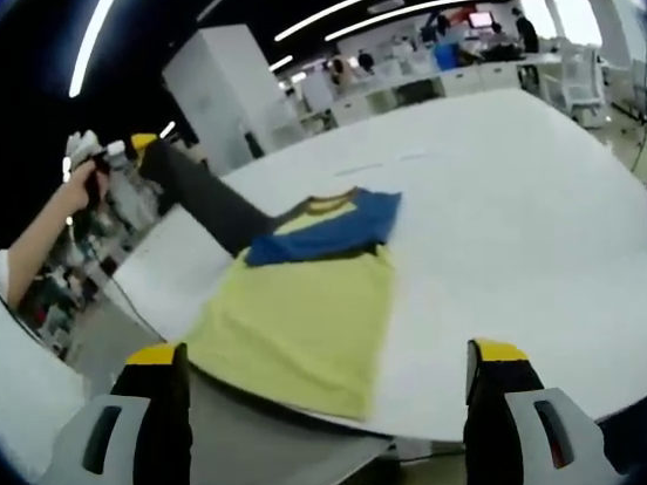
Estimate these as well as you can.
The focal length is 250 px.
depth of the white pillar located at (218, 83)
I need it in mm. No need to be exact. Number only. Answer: 2445
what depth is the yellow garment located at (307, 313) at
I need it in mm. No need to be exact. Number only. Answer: 333
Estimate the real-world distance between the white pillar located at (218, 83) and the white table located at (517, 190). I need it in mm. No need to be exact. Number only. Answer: 3284
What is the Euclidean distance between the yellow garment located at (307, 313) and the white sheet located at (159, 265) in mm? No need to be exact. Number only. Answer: 813
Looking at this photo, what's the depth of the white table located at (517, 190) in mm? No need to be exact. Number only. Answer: 311
